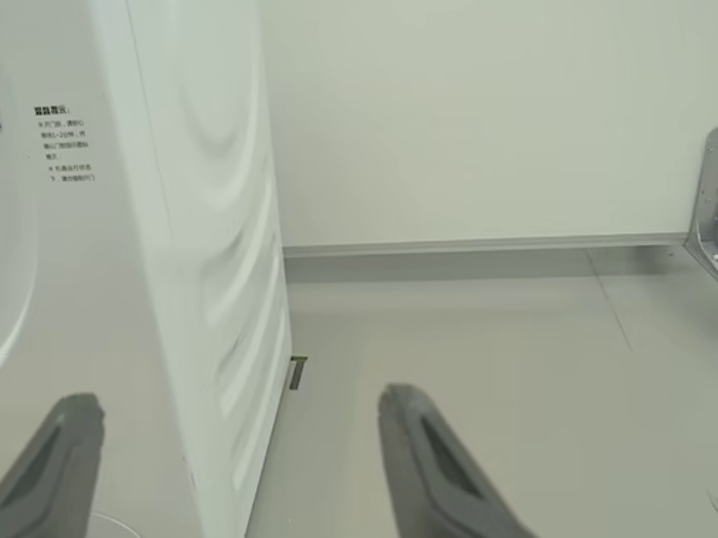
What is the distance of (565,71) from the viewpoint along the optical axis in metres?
1.000

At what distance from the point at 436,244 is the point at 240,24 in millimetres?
559

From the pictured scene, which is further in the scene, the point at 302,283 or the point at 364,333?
the point at 302,283

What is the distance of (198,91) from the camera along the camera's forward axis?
0.523m

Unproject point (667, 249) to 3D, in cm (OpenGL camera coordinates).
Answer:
(48.8, 2.7, -121.8)

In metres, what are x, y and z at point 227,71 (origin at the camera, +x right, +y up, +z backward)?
(-0.113, 0.169, -0.604)

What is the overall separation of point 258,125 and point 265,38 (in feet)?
0.978

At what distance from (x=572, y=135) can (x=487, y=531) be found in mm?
1016

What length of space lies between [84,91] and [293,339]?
67.5 centimetres

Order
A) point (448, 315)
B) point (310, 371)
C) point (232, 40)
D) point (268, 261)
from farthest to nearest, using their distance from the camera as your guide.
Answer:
point (448, 315) → point (310, 371) → point (268, 261) → point (232, 40)

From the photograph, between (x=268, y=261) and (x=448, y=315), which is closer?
(x=268, y=261)

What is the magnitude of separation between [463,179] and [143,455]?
0.698m

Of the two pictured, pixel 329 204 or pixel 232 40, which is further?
pixel 329 204

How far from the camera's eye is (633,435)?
82.0 cm

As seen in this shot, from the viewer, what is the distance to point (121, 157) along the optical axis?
395 millimetres

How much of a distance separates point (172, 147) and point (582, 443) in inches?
22.62

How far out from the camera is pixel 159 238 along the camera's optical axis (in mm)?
443

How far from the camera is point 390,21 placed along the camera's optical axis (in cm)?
96.9

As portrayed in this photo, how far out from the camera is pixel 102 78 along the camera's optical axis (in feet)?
1.228

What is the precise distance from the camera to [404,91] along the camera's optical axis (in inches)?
39.76

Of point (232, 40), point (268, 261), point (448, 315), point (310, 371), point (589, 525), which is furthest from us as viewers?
point (448, 315)

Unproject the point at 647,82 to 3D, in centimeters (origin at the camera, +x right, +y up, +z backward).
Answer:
(37.4, 24.2, -100.9)

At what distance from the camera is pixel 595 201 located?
1084 mm
